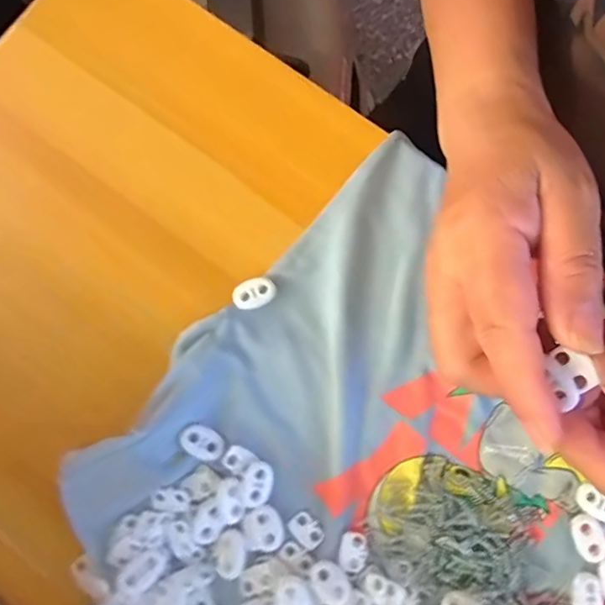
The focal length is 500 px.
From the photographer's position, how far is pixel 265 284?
0.273 meters

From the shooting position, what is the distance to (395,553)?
0.804ft

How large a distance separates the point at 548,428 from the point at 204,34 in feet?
0.968

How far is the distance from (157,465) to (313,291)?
0.118 meters

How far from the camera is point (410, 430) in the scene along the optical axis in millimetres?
255

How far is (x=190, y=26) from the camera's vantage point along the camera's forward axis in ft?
1.036

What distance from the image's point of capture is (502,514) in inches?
9.40

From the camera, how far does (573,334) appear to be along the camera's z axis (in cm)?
15.3

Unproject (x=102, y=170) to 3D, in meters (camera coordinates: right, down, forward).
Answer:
(-0.114, -0.078, 0.312)

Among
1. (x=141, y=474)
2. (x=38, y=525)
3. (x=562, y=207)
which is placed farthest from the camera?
(x=38, y=525)

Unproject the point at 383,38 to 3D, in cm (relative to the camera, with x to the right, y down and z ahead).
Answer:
(15.1, -47.9, 88.4)

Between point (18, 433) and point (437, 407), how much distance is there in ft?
0.774

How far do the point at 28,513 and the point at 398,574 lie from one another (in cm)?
20.8

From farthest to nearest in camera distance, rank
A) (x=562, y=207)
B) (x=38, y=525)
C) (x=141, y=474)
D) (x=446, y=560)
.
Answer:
1. (x=38, y=525)
2. (x=141, y=474)
3. (x=446, y=560)
4. (x=562, y=207)

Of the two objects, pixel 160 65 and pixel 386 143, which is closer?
pixel 386 143

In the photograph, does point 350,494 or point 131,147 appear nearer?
point 350,494

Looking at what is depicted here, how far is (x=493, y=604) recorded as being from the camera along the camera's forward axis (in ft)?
0.751

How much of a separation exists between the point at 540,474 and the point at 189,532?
0.592 ft

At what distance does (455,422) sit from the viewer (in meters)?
0.252

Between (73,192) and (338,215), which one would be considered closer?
(338,215)

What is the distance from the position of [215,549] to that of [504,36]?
28.6 cm

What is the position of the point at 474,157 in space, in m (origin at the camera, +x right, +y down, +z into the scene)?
(0.066, -0.056, 0.182)

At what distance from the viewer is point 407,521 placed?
24.8 centimetres
